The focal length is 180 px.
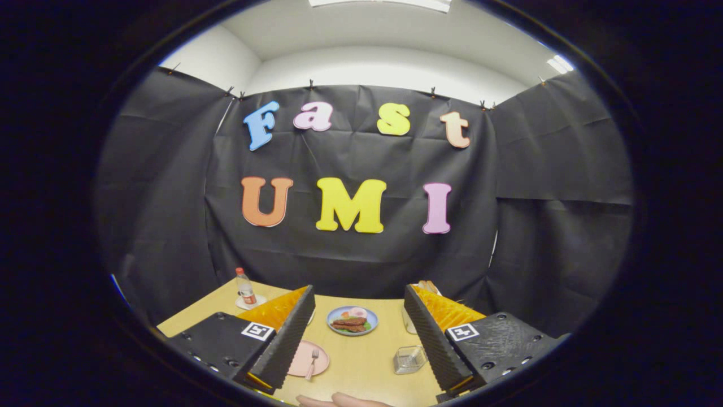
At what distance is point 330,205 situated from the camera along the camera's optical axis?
0.932 meters

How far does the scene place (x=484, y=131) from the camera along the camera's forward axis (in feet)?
2.858

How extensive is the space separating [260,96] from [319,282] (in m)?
1.508

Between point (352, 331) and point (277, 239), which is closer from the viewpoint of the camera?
point (352, 331)

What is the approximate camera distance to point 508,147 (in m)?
0.733

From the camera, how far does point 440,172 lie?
932mm

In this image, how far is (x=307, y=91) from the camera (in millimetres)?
928

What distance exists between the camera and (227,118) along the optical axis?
87.0 centimetres

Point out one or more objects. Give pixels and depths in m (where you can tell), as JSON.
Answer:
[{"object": "wire cutlery holder", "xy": [409, 360]}, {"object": "wooden table", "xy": [361, 368]}, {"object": "pink plate", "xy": [302, 362]}, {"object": "small bottle", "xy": [244, 288], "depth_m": 0.533}, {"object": "blue plate", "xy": [353, 320], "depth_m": 0.569}]

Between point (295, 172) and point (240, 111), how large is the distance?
0.802 metres

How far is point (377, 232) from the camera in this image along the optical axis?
3.078ft

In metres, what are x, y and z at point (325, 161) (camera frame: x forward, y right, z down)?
(0.930, -0.219, -0.281)

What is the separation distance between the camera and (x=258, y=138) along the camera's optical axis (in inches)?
36.16

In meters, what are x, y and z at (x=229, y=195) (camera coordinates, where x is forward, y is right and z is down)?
(0.884, -0.851, -0.088)

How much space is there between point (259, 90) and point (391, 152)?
1.243m

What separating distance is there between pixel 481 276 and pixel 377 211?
82.4 centimetres

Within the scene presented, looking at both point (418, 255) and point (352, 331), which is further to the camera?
point (418, 255)
